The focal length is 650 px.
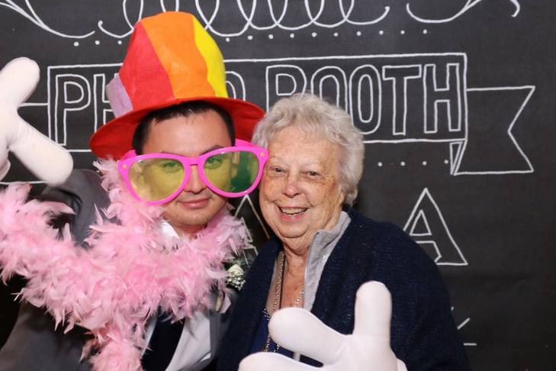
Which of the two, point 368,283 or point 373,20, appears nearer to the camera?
point 368,283

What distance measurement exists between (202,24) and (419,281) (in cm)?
115

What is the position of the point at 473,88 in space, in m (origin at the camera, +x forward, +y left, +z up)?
(2.07, -0.61, 0.30)

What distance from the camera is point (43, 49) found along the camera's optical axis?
2141 millimetres

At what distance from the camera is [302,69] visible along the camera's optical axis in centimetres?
210

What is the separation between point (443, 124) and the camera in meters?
2.08

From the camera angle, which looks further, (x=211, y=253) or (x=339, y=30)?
(x=339, y=30)

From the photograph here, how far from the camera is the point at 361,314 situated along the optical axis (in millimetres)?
1137

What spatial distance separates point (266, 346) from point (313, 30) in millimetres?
1045

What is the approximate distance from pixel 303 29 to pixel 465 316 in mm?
1050

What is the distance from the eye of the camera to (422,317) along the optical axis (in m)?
1.39

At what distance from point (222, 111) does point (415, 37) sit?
0.81 meters

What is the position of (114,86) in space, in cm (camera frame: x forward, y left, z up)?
(158, 40, 24)

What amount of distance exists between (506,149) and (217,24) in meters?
1.00

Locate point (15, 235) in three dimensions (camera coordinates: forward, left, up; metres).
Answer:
(1.34, 0.55, -0.10)

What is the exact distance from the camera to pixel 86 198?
1.49m

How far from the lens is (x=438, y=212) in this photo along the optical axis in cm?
209

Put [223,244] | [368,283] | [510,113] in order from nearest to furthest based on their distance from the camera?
[368,283] < [223,244] < [510,113]

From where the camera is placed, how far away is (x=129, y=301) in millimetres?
1436

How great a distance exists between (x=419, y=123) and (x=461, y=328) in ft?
2.19

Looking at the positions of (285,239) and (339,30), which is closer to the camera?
(285,239)

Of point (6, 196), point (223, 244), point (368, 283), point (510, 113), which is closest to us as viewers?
point (368, 283)

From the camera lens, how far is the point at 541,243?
2.06m
